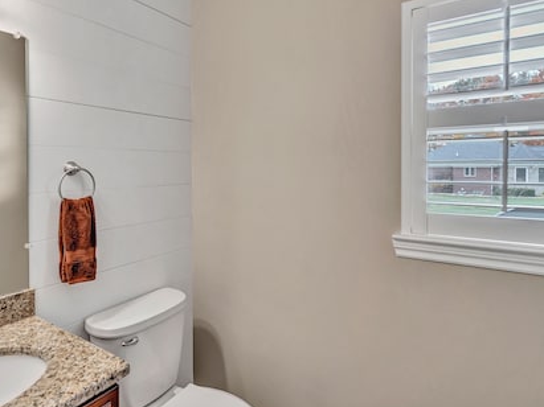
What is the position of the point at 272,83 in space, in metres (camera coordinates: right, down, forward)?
(-0.01, -0.55, 1.57)

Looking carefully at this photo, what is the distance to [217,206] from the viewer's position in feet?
5.89

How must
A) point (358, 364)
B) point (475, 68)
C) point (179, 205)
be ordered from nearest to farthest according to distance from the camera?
point (475, 68) → point (358, 364) → point (179, 205)

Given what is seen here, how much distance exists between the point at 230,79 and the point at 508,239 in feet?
4.16

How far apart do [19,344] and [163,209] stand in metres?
0.83

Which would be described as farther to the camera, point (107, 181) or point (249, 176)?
point (249, 176)

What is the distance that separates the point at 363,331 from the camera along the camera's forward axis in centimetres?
149

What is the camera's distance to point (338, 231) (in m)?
1.50

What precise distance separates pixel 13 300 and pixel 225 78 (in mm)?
1272

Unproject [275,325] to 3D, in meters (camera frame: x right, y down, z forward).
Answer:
(0.00, 0.55, 1.69)

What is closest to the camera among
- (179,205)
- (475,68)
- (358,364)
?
(475,68)

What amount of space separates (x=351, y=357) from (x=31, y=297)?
1232 millimetres

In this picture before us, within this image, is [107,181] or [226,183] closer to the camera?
[107,181]

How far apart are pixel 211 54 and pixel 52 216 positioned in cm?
107

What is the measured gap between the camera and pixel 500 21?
3.84 feet

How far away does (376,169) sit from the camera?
4.59ft

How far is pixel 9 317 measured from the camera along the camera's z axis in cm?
111

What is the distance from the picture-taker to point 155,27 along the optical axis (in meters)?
1.56

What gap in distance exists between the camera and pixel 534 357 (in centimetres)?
125

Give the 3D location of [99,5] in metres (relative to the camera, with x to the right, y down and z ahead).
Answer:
(-0.71, -0.81, 1.31)

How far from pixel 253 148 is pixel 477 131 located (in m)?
0.86

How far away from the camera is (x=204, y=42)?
1.73 m

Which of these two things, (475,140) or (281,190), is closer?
(475,140)
